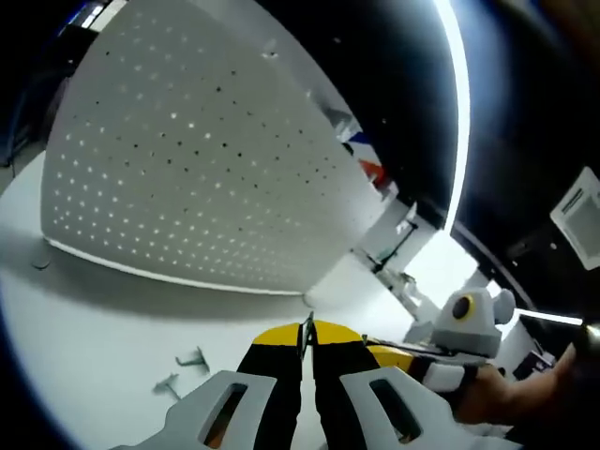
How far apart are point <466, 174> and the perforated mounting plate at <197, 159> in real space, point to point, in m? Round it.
3.63 m.
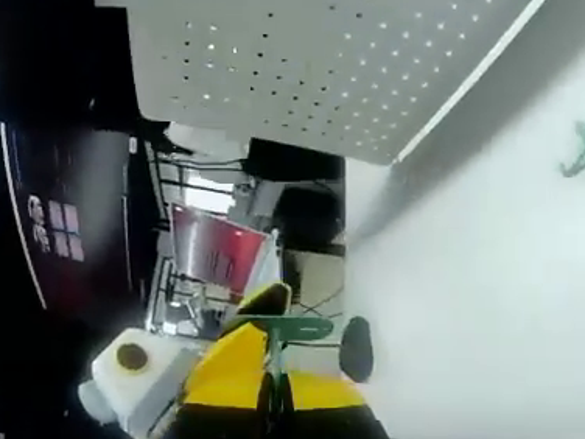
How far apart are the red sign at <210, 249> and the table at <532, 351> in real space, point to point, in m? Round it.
0.72 m.
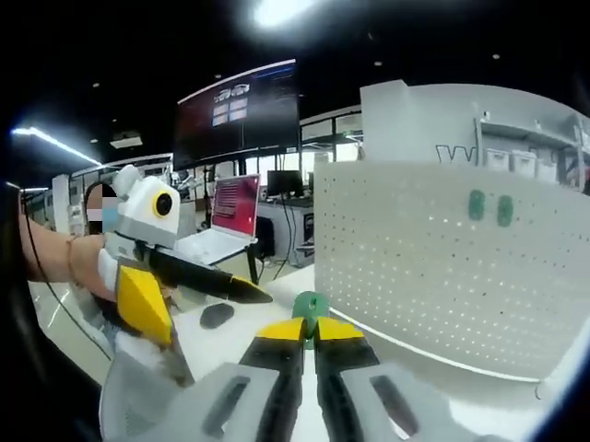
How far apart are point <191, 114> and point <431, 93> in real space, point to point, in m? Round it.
2.88 m.
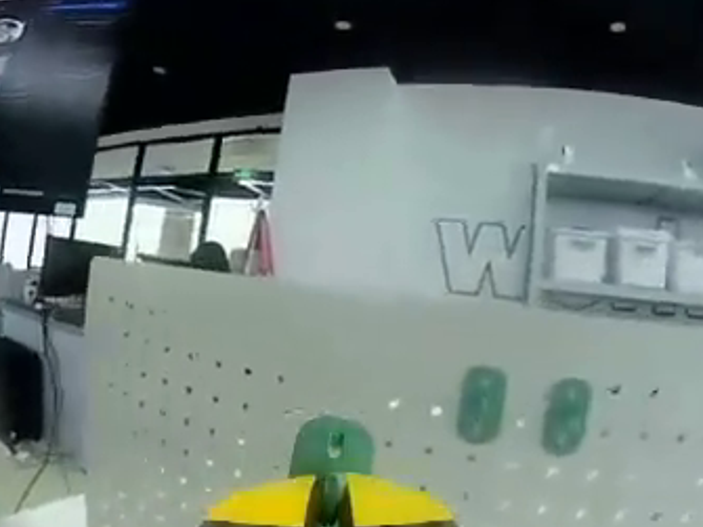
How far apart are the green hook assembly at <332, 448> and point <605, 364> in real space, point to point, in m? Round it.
0.17 m.
